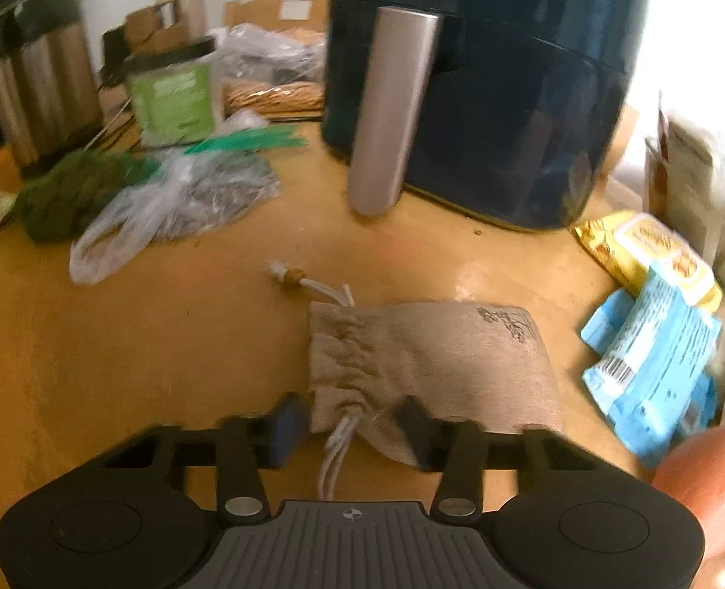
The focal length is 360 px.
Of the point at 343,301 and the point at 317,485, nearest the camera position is the point at 317,485.
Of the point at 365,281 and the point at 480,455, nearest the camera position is the point at 480,455.
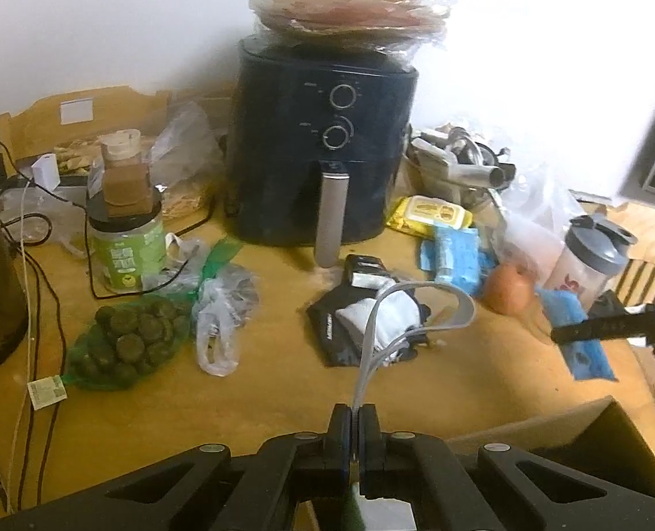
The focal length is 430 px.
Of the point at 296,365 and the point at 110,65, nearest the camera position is the point at 296,365.
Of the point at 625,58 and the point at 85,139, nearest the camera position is the point at 85,139.
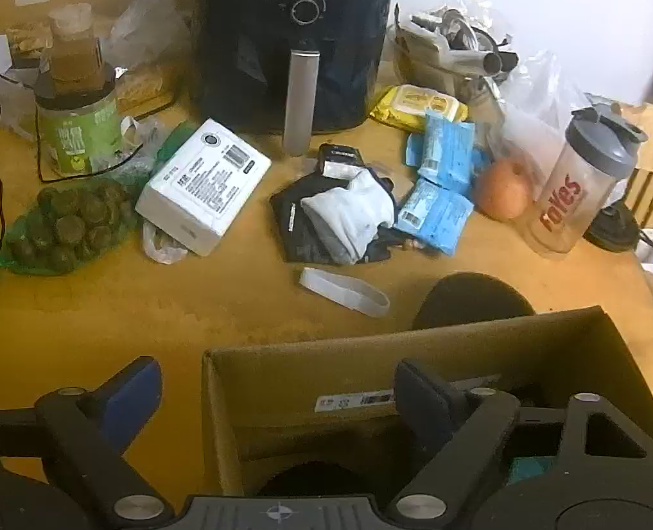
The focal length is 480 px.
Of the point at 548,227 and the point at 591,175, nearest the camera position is the point at 591,175.
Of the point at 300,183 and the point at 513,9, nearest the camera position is the point at 300,183.
